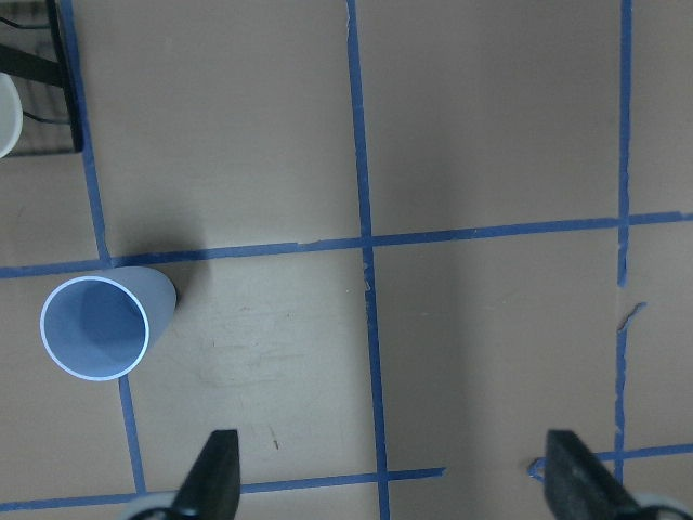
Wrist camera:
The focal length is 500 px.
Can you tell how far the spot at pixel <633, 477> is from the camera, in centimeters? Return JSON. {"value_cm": 51.3}
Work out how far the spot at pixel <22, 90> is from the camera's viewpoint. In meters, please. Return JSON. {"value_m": 0.427}
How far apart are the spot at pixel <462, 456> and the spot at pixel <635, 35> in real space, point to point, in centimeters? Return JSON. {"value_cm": 42.3}
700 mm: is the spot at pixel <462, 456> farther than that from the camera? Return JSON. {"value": false}
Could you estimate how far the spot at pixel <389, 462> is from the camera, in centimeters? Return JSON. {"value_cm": 50.1}
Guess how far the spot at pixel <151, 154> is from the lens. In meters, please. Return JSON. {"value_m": 0.447}
